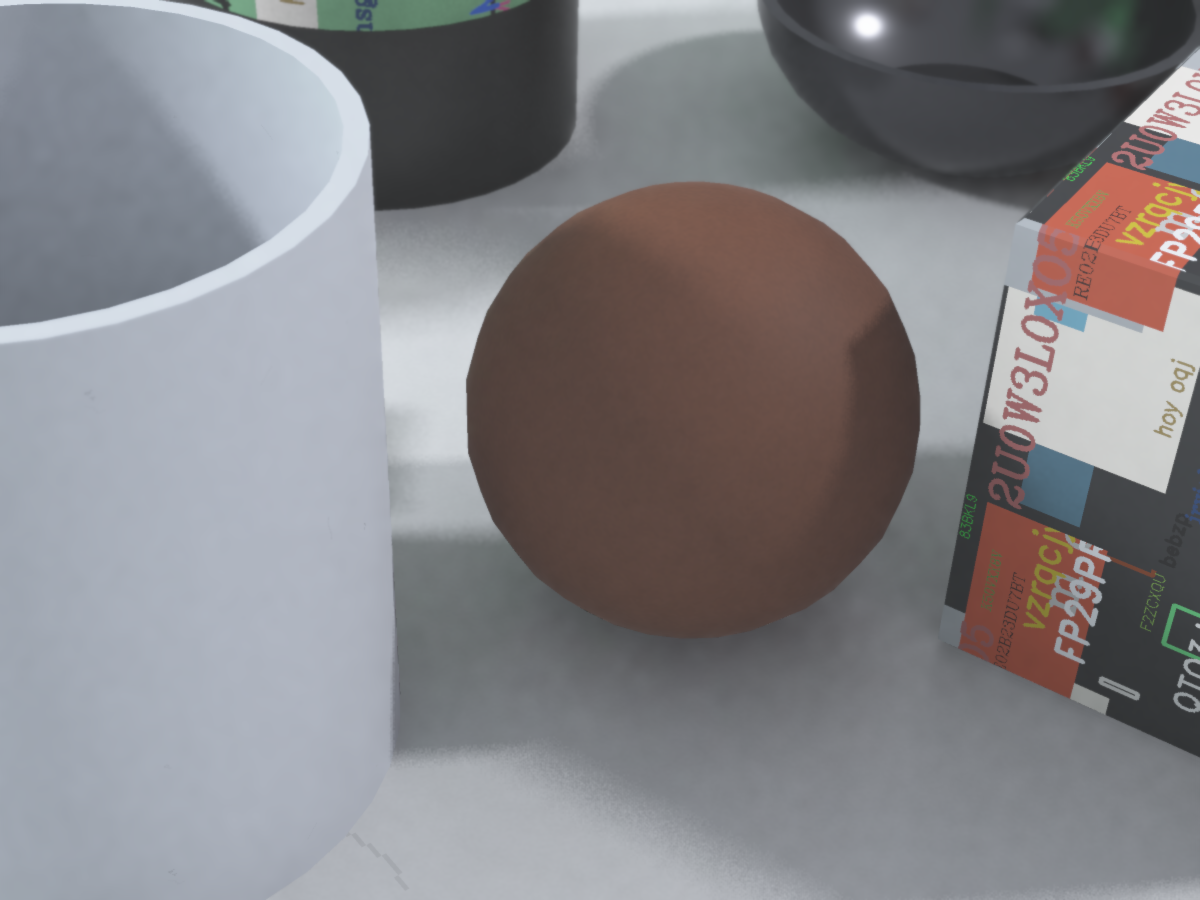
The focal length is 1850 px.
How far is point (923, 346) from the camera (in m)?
0.348
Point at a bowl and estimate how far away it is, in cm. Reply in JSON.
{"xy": [978, 53], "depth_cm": 43.7}
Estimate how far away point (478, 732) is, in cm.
26.6
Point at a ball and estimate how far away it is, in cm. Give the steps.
Pixel: (692, 410)
Endpoints: (482, 493), (903, 325)
Size in pixels = √((903 - 482)² + (493 - 325)²) = 453 px
Real size ≈ 6.4 cm
Distance = focal length · real size / size in pixels = 1850 · 6.4 / 453 = 26.1 cm
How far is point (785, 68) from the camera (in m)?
0.392
